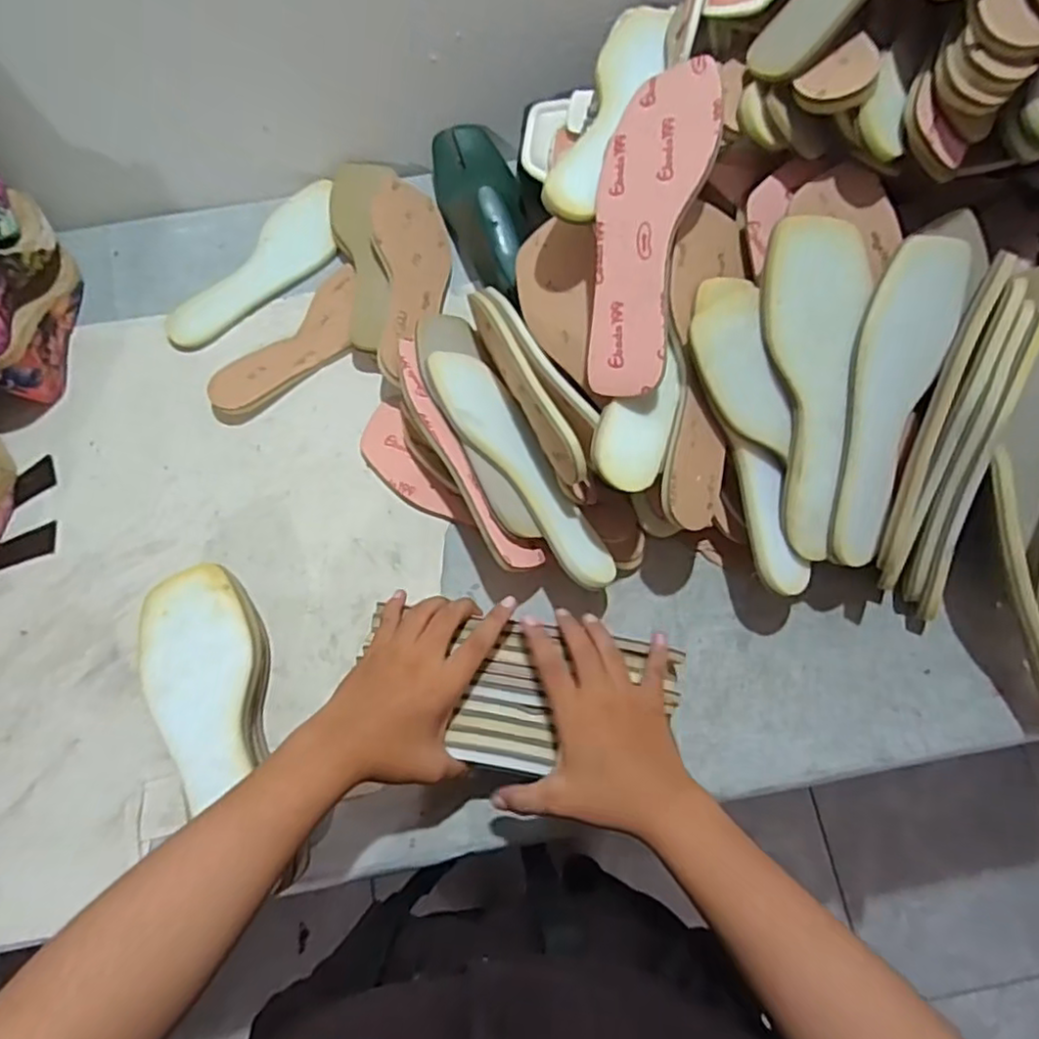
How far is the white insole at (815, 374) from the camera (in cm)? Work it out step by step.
Opposite edges: (842, 219), (788, 540)
Actual span ≈ 23.8 cm
Span in pixels = √((842 - 788)² + (540 - 219)²) = 326 px
Focal length ≈ 660 px
Distance from the camera = focal length × actual span / span in pixels = 660 × 23.8 / 326 = 48.2 cm
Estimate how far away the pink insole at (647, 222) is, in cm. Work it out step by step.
Opposite edges: (694, 56), (608, 398)
Actual span ≈ 25.2 cm
Span in pixels = √((694 - 608)² + (398 - 56)²) = 353 px
Distance from the camera = focal length × actual span / span in pixels = 660 × 25.2 / 353 = 47.1 cm
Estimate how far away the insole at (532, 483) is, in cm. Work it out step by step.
Opposite edges: (443, 351), (594, 589)
Actual span ≈ 23.7 cm
Span in pixels = √((594 - 443)² + (589 - 351)²) = 282 px
Distance from the camera = focal length × actual span / span in pixels = 660 × 23.7 / 282 = 55.5 cm
